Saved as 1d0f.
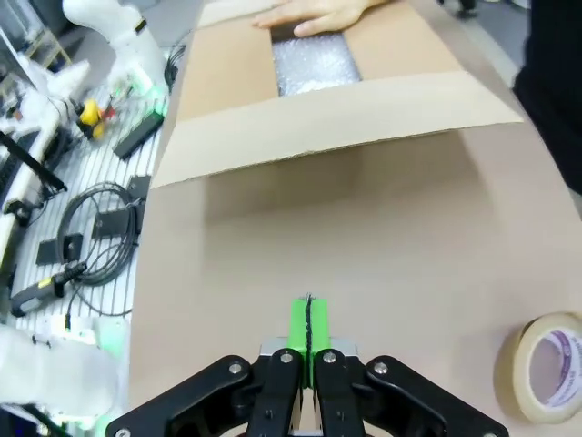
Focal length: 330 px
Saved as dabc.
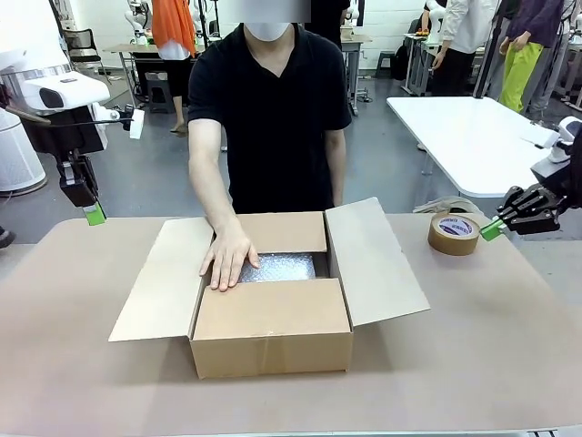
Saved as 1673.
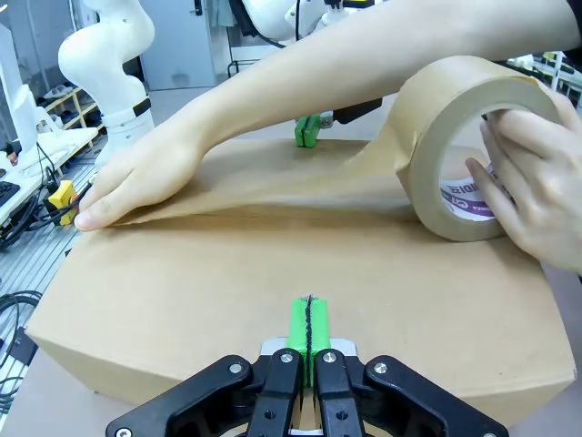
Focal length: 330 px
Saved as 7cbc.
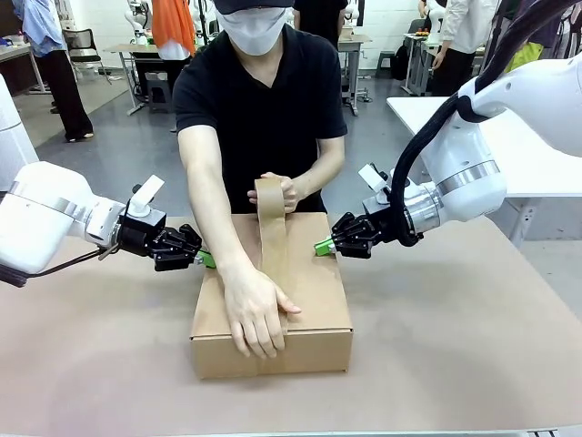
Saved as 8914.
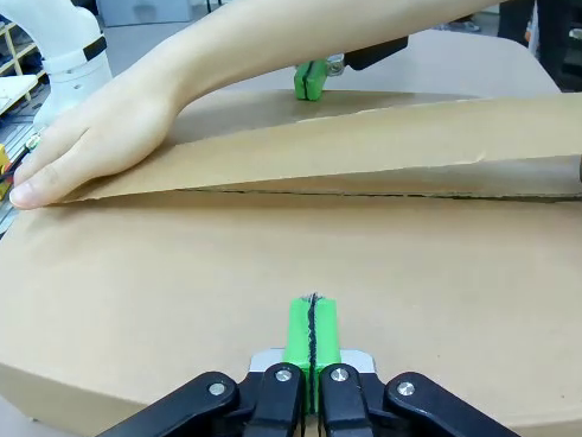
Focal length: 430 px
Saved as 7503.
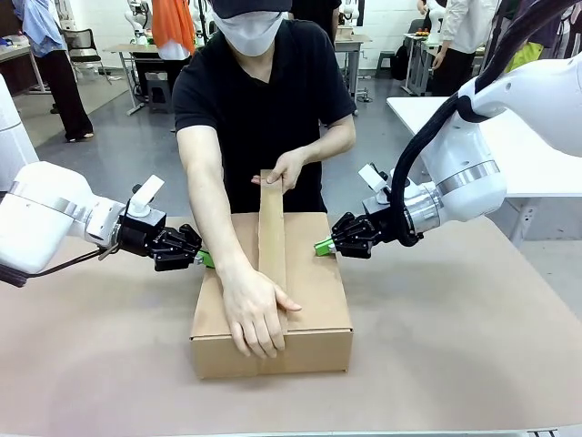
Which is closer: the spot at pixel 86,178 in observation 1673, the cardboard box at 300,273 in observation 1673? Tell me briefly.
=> Looks like the cardboard box at 300,273 in observation 1673.
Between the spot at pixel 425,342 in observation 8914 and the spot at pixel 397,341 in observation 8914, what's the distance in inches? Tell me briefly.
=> roughly 0.4 inches
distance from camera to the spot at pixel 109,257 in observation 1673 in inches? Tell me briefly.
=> Approximately 7.9 inches.
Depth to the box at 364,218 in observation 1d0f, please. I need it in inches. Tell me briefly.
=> Around 14.8 inches.
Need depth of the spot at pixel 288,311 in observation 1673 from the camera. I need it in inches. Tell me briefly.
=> Maybe 6.5 inches.
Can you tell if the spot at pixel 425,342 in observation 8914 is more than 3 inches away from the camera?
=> yes
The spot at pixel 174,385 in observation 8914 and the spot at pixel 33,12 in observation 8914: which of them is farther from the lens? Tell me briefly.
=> The spot at pixel 33,12 in observation 8914 sits farther back.
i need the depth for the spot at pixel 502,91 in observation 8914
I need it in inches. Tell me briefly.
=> It's roughly 20.4 inches from the lens.
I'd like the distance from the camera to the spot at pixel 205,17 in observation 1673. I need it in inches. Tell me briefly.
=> Maybe 119.5 inches.
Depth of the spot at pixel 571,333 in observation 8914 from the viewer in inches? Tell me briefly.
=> 5.6 inches, roughly.
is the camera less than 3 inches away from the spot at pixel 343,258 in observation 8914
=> no
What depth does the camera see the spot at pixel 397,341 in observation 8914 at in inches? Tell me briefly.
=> 6.0 inches.
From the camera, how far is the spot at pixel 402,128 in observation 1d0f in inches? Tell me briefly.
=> 10.1 inches, roughly.
